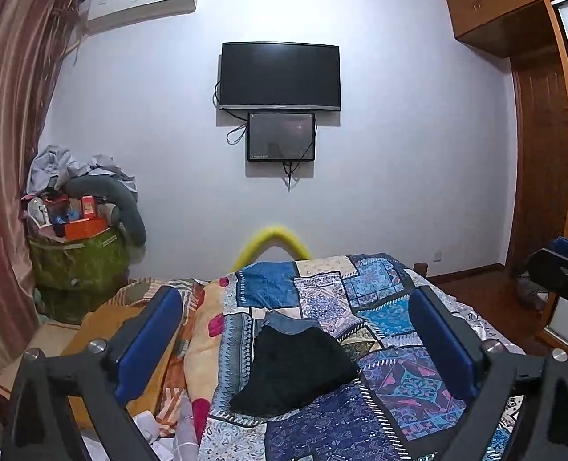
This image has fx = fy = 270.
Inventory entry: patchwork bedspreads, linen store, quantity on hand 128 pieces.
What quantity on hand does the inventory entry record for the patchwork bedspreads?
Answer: The entry records a quantity of 128 pieces.
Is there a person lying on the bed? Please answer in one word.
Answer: No
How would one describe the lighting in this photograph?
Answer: The room is lit with fairly even, moderate light.
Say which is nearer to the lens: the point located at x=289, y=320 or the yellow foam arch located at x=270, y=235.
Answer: The point located at x=289, y=320
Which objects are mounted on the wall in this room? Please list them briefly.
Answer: Two dark screens and an air conditioner.
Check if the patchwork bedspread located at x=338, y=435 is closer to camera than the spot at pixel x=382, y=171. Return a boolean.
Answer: True
